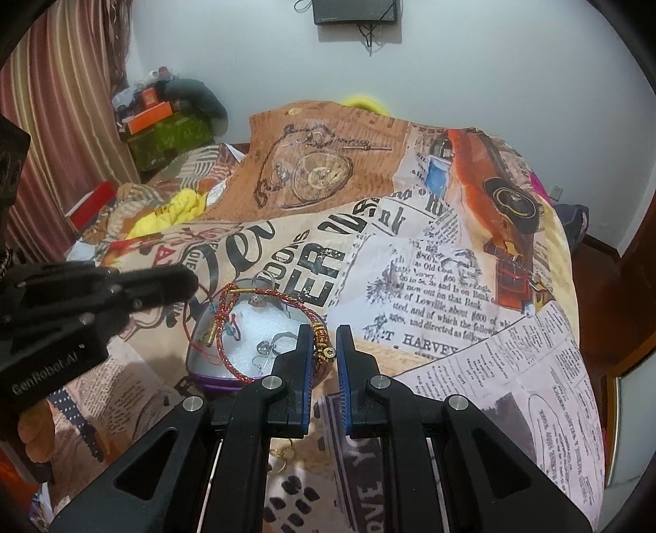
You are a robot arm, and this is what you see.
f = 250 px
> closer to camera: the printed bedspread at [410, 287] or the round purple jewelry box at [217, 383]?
the round purple jewelry box
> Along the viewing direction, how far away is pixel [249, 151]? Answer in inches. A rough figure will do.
about 23 in
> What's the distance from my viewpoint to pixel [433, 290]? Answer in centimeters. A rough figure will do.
about 21 cm
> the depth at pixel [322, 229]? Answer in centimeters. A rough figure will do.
about 27 cm
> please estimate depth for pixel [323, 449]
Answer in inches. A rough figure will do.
about 5 in
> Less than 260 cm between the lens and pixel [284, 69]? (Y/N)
Y
